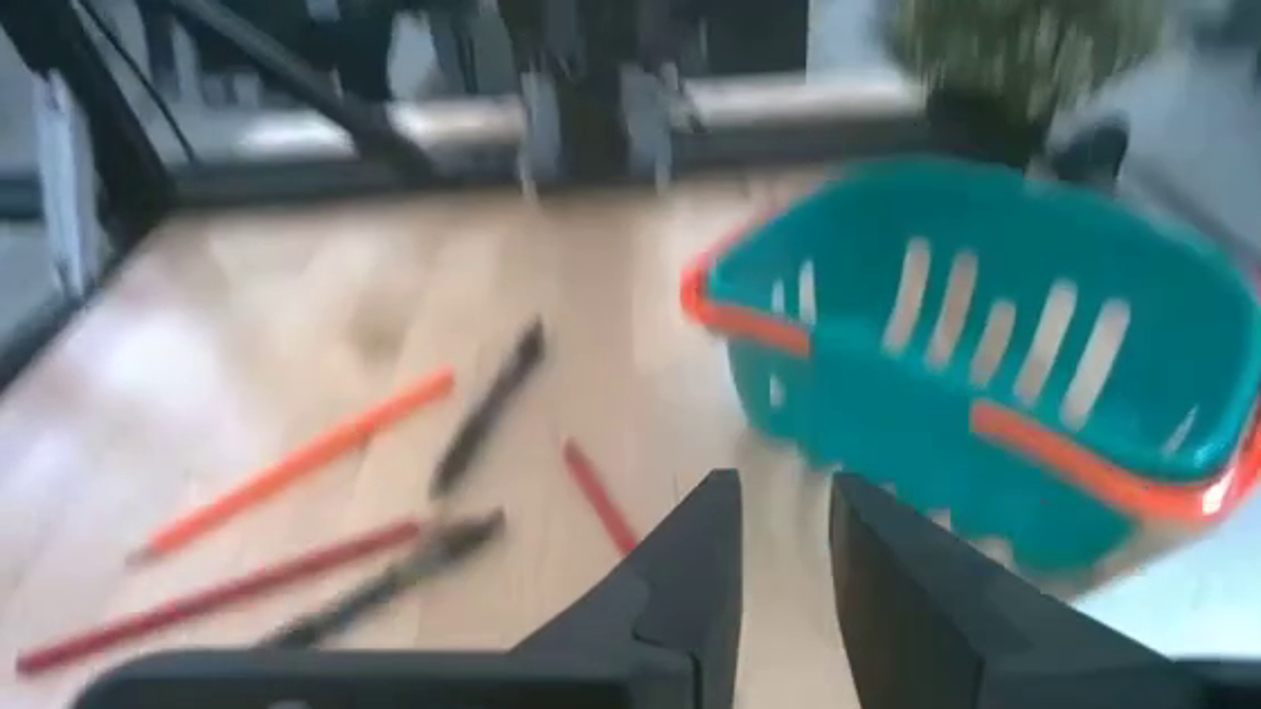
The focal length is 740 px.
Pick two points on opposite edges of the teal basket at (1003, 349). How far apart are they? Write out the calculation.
Real size ~ 22.0 cm
Opposite edges: (761, 226), (1258, 480)
Size in the image = sqrt((1258 - 761)**2 + (480 - 226)**2) = 558 px
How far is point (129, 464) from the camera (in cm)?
38.2
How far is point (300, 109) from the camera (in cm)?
59.7
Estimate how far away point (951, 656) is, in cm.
6.8
